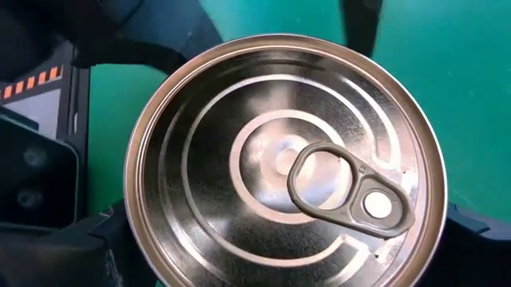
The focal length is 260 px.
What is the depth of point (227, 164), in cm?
8.3
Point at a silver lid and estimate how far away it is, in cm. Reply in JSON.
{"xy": [277, 92], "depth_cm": 8.8}
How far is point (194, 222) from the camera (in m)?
0.08
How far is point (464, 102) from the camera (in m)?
0.13
